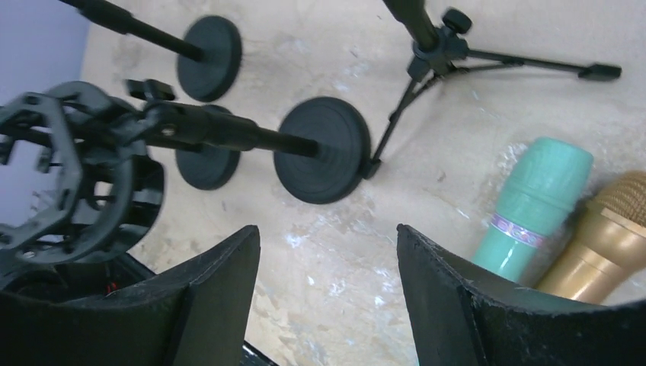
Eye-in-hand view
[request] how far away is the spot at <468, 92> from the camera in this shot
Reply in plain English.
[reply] The distance from the camera to the spot at <468, 92> is 0.276 m.
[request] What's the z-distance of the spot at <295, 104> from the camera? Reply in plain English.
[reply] The camera depth at the spot at <295, 104> is 0.363 m.
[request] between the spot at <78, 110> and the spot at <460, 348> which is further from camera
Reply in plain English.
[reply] Of the spot at <78, 110> and the spot at <460, 348>, the one farther from the camera is the spot at <78, 110>.
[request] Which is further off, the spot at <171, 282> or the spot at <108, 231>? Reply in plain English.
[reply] Between the spot at <171, 282> and the spot at <108, 231>, the greater distance from the camera belongs to the spot at <108, 231>.
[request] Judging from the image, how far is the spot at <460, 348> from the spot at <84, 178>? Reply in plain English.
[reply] The straight-line distance between the spot at <460, 348> and the spot at <84, 178> is 0.180 m.
